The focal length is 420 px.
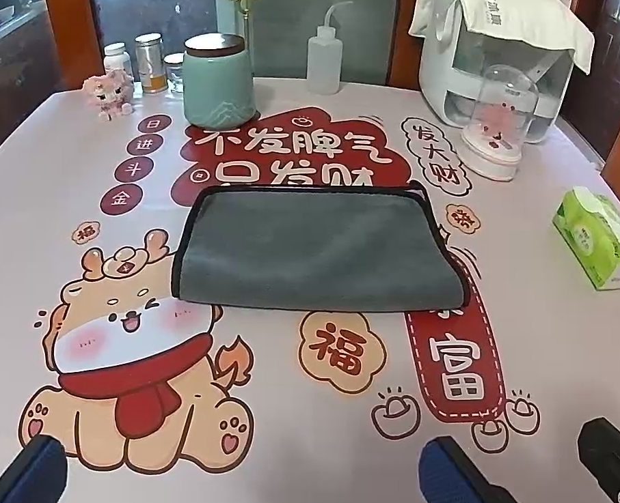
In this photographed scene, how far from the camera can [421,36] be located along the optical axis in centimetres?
74.2

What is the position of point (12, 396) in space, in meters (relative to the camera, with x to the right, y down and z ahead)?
(-0.272, 0.126, 0.299)

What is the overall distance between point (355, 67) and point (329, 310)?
0.644 meters

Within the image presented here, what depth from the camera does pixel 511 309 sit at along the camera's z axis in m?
0.435

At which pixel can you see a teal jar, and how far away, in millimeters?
(217,80), 570 millimeters

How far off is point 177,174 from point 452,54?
482mm

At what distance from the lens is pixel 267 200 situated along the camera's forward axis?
0.499 m

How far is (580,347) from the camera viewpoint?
0.409 metres

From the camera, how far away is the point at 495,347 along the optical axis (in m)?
0.396

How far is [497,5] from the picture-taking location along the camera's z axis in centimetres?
54.2

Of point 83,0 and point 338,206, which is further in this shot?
point 83,0

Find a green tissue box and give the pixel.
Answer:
(600, 237)

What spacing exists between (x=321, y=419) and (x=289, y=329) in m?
0.093

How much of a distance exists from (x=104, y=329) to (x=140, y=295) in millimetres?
52

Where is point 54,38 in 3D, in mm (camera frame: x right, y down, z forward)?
(-497, -475, 681)

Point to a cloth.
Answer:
(517,9)

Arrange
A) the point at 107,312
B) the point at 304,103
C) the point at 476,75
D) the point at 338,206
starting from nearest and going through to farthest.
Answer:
the point at 107,312 → the point at 338,206 → the point at 476,75 → the point at 304,103

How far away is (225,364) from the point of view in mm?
352

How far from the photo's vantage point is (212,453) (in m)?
0.295

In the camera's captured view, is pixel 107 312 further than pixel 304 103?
No

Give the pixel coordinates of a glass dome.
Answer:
(497, 125)

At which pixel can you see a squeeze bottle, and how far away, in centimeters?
[323,56], 70.8 centimeters

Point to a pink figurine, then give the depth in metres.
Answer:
(108, 97), 0.629 metres
